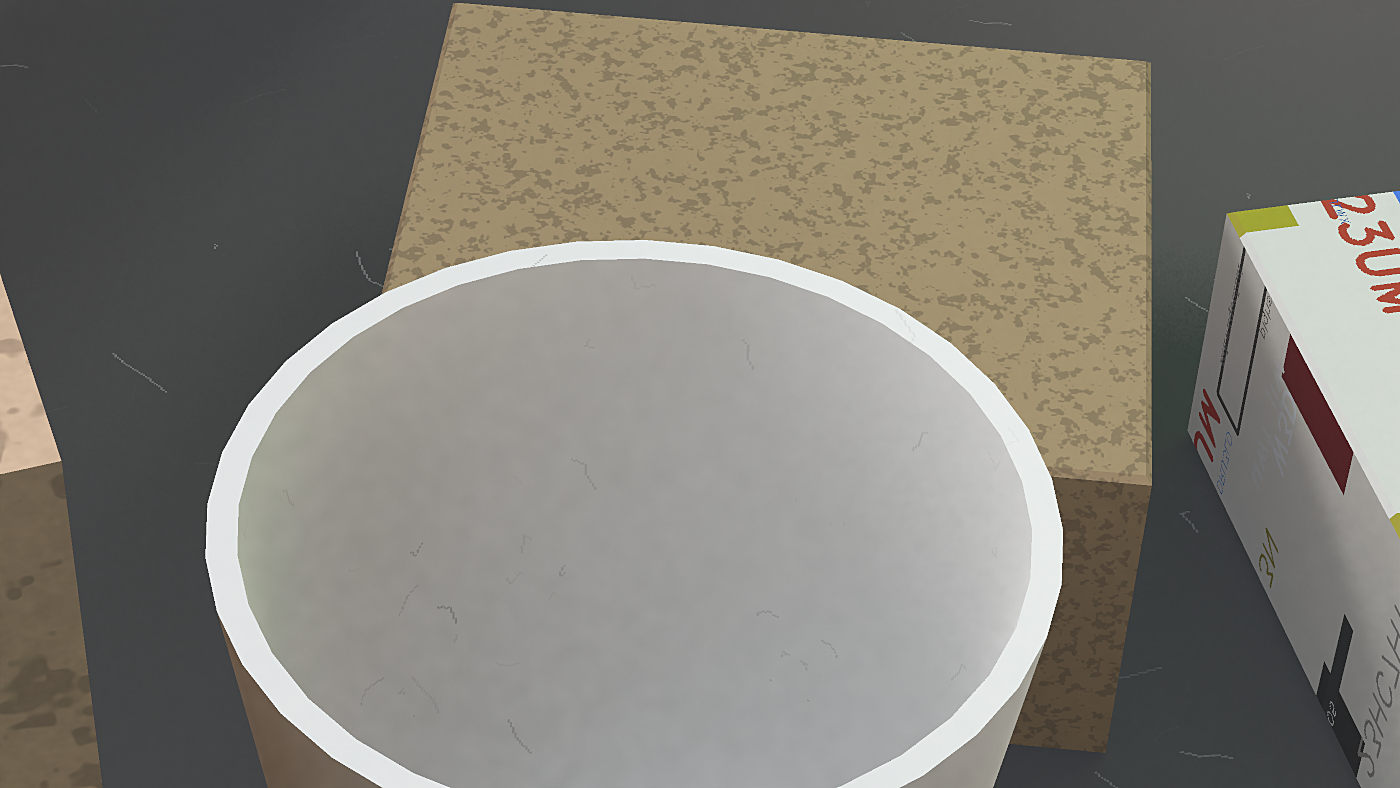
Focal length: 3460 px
For this image, determine the depth of the surface at (813,120).
[A] 28.7 centimetres
[B] 18.3 centimetres
[C] 71.1 centimetres
[D] 45.2 centimetres

[D] 45.2 centimetres

What is the depth value of the surface at (605,554)?
[A] 22.3 centimetres
[B] 38.5 centimetres

[B] 38.5 centimetres

Based on this photo, what's the distance between the surface at (605,554) and the surface at (813,120)?
[A] 3.1 centimetres
[B] 1.8 centimetres
[C] 9.0 centimetres
[D] 5.2 centimetres

[C] 9.0 centimetres

